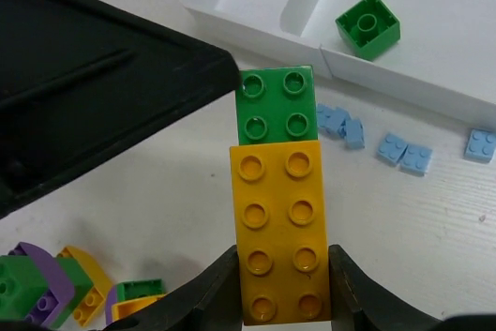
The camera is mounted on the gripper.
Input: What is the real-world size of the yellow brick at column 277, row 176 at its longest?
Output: Roughly 6.3 cm.
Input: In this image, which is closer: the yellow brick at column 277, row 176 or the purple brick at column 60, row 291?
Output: The yellow brick.
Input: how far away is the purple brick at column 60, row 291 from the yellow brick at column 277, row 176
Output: Roughly 21.3 cm.
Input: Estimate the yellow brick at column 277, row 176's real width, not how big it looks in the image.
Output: Roughly 3.1 cm.
